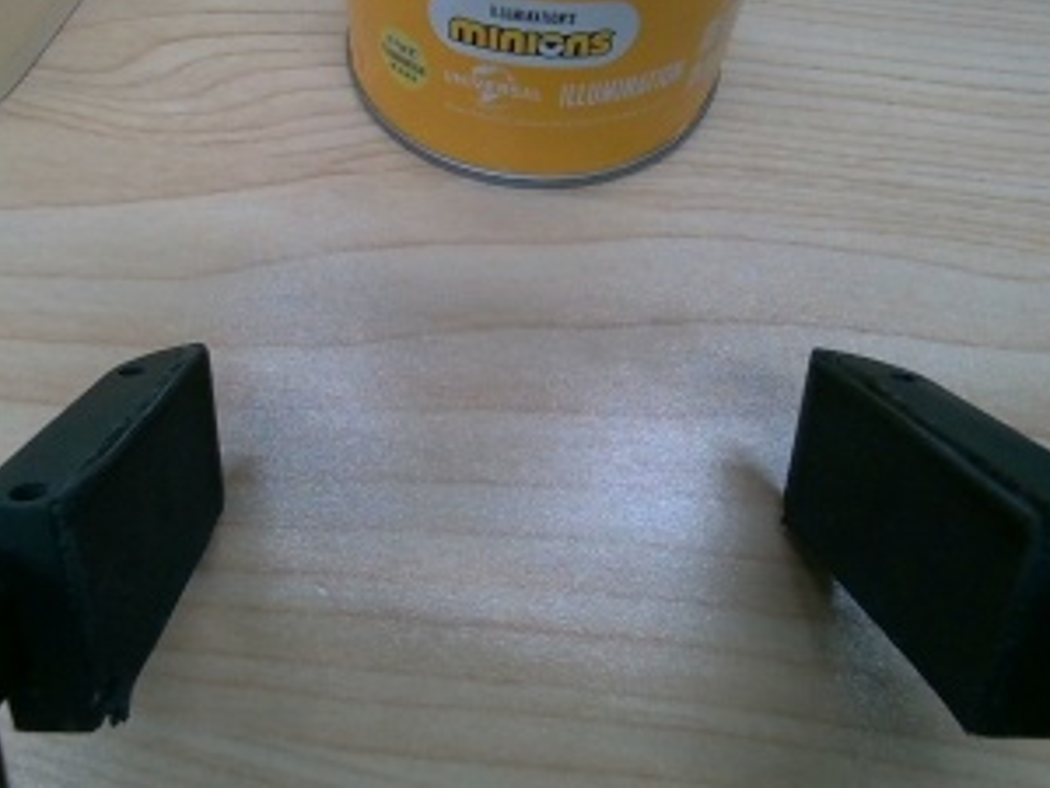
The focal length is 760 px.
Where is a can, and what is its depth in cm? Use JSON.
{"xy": [533, 54], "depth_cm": 10.4}
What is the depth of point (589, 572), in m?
0.098
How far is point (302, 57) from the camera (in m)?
0.142
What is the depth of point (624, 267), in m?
0.120
